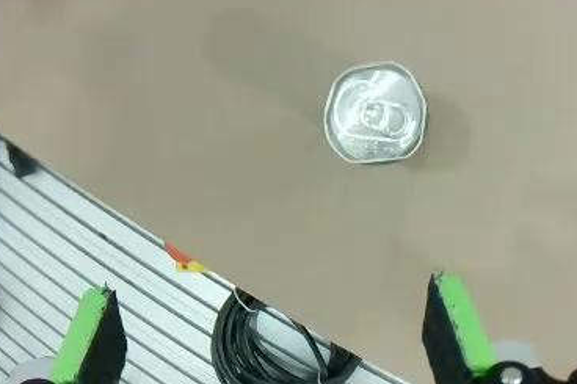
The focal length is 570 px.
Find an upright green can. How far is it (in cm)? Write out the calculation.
Location: (377, 110)
Opposite edges: (323, 113), (427, 113)
Span in pixels = 427 - 323 = 104 px
Physical span ~ 4.9 cm
Depth = focal length * physical span / span in pixels = 570 * 4.9 / 104 = 26.9 cm
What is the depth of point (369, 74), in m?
0.266
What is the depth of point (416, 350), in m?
0.376
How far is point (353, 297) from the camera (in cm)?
39.0
